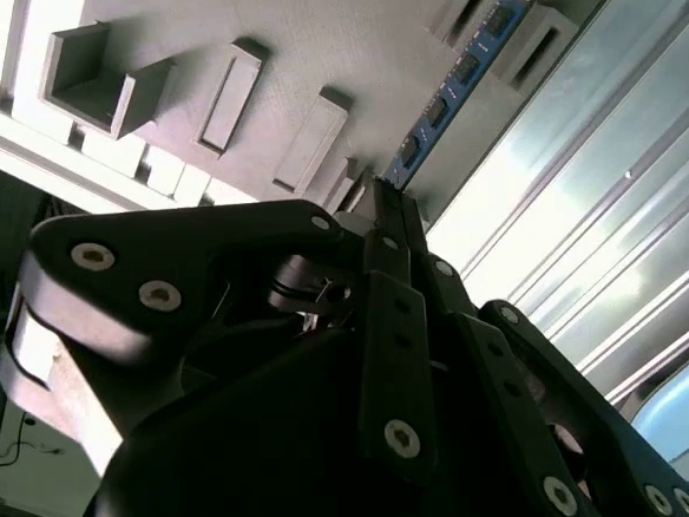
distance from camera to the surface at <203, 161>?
roughly 0.258 m
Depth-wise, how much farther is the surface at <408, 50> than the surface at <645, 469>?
roughly 0.130 m
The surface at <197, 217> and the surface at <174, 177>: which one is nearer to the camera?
the surface at <197, 217>
